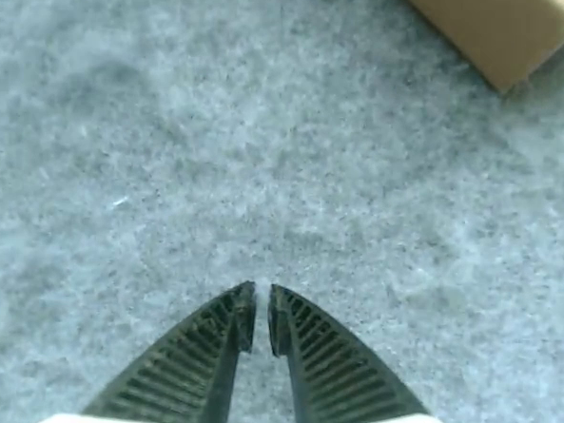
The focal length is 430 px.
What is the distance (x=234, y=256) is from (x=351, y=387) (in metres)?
0.062

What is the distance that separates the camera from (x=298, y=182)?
14.0 cm

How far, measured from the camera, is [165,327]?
13.6 centimetres

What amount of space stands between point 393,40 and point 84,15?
0.110 meters

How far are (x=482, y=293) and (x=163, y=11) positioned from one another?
0.469ft

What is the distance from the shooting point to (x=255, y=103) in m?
0.146

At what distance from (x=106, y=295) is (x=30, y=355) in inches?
1.19

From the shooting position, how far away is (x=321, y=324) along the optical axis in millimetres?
107

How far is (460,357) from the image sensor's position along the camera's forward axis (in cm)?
12.7

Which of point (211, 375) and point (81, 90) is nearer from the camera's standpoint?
point (211, 375)

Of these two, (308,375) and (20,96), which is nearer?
(308,375)

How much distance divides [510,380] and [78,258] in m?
0.139

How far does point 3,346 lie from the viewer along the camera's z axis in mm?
139

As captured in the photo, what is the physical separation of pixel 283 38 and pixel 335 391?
11.5cm

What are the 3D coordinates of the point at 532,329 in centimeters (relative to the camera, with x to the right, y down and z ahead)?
(7.5, 3.5, 12.6)

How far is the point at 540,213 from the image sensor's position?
0.132 m

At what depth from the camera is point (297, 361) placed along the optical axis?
9.5 cm

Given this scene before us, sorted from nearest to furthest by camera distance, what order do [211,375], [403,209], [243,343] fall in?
1. [211,375]
2. [243,343]
3. [403,209]

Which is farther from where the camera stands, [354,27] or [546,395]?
[354,27]

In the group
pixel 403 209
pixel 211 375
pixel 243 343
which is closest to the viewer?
pixel 211 375

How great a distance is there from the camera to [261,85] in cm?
14.7

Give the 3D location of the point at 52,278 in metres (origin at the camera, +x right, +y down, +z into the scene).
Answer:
(-0.074, 0.022, 0.141)

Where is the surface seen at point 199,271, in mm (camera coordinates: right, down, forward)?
(-26, 19, 138)
